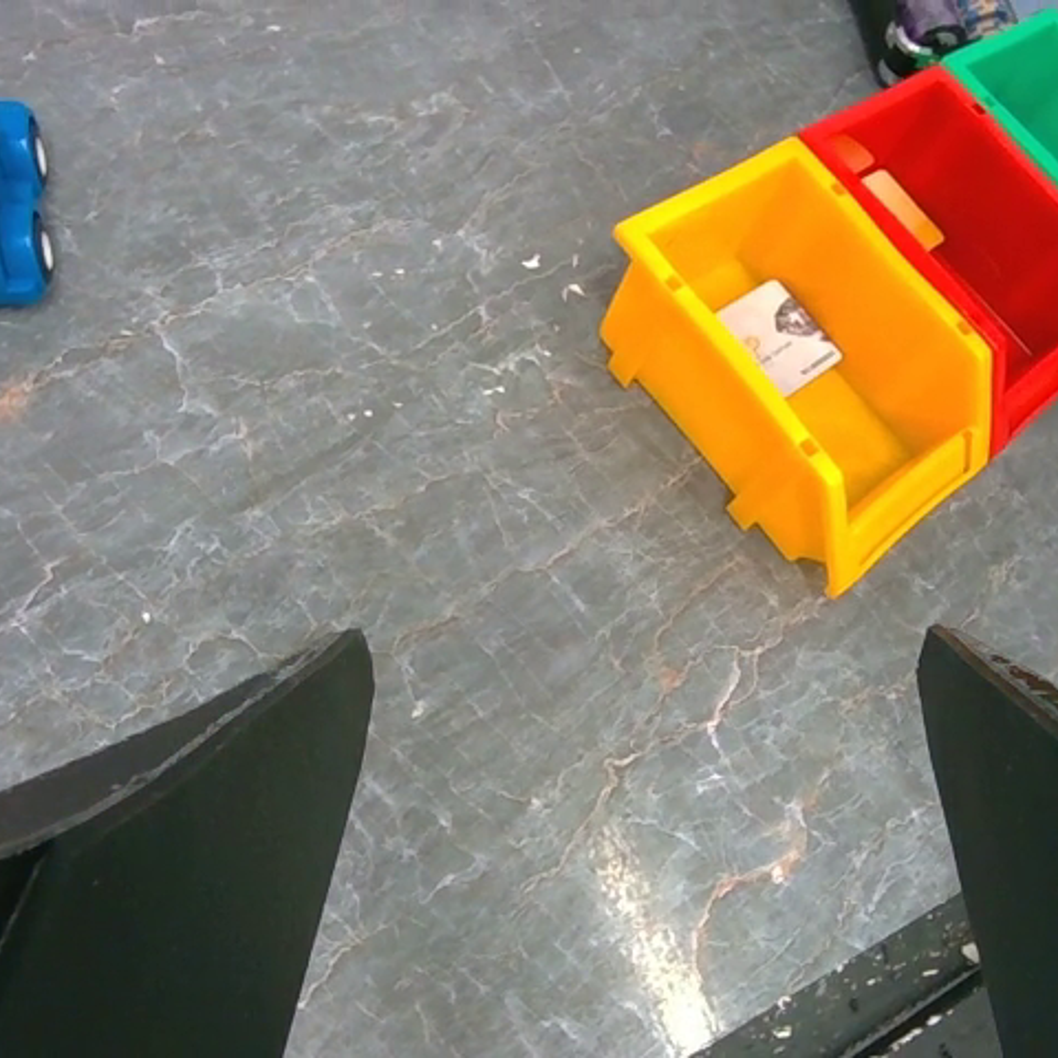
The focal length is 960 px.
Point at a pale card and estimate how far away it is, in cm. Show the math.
Pixel: (781, 336)
Endpoints: (745, 294), (814, 377)
Span in pixels = √((814 − 745)² + (377 − 294)²) = 108 px
Physical span ≈ 5.5 cm
Depth = focal length × physical span ÷ span in pixels = 960 × 5.5 ÷ 108 = 48.9 cm
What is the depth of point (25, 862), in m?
0.067
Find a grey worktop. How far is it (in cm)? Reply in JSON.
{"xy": [371, 441], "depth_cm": 40.9}
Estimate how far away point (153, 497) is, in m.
0.372
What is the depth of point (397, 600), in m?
0.387
